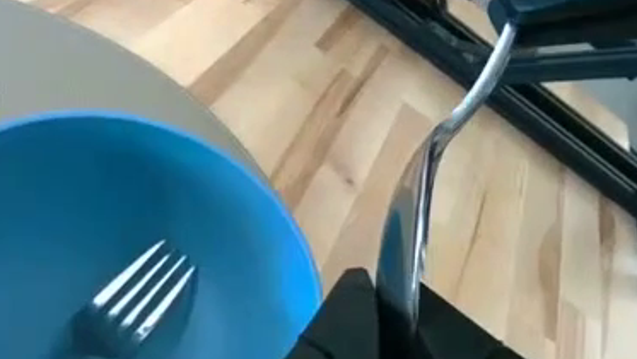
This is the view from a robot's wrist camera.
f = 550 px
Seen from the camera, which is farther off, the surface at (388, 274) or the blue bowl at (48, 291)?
the blue bowl at (48, 291)
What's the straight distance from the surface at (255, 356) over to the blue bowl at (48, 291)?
around 90 mm
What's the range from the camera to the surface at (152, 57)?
around 362 mm
